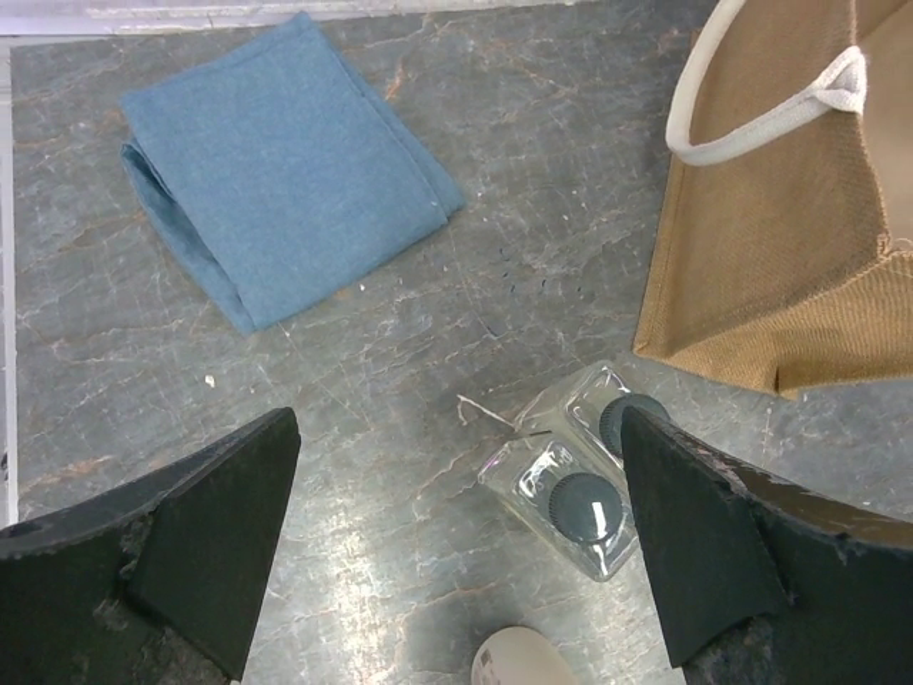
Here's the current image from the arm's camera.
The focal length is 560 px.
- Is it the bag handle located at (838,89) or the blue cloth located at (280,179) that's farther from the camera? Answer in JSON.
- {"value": "blue cloth"}
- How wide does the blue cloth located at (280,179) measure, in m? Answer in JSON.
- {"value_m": 0.214}
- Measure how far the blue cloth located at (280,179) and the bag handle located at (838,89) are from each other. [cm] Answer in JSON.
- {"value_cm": 38.4}
